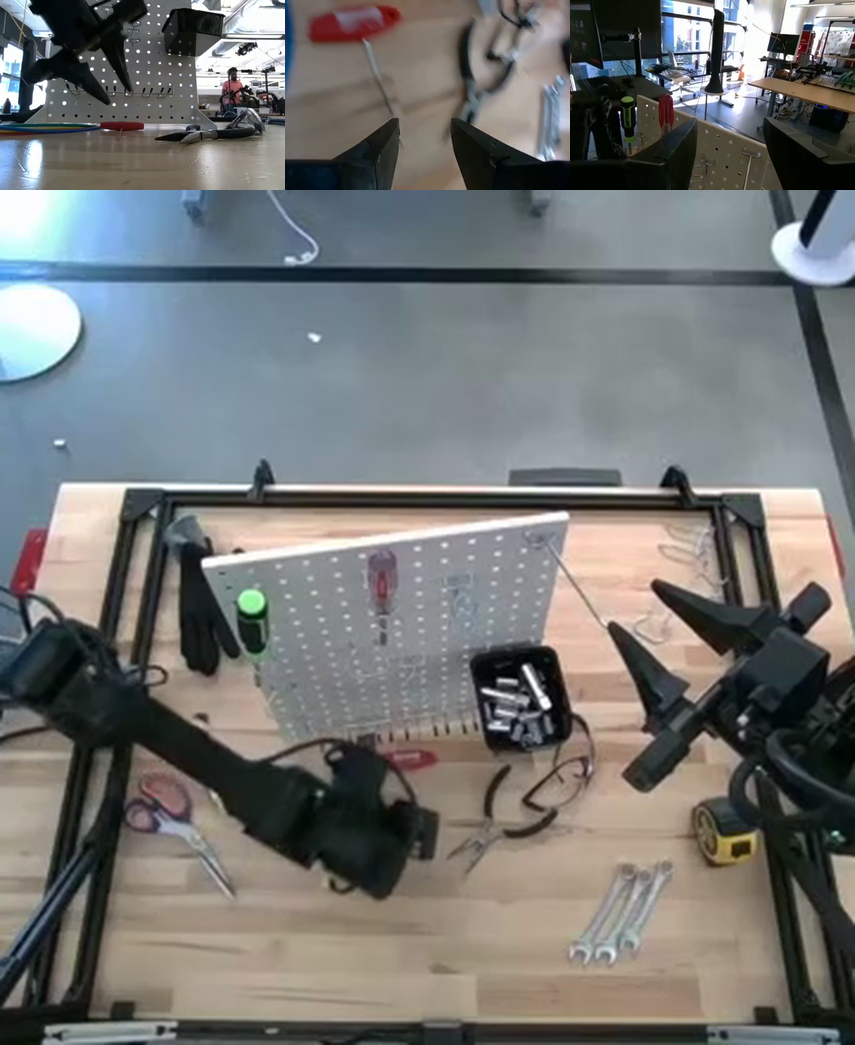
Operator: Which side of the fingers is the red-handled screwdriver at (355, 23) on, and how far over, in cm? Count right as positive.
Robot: -5.6
